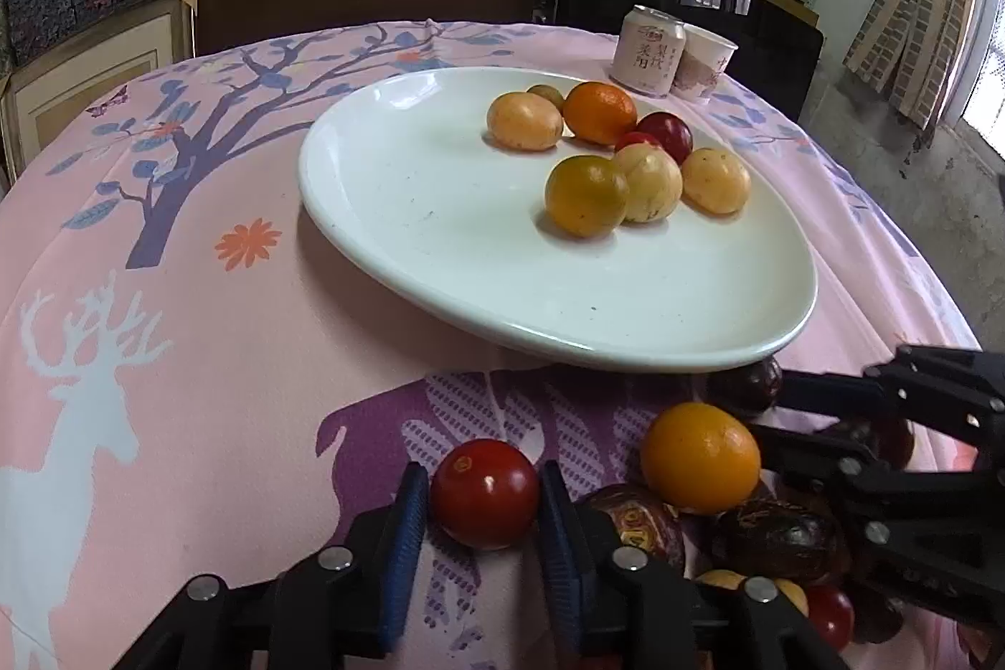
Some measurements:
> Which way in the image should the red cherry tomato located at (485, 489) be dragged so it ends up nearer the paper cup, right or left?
Right.
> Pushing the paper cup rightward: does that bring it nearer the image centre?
No.
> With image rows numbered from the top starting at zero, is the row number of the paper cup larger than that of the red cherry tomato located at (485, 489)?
No.
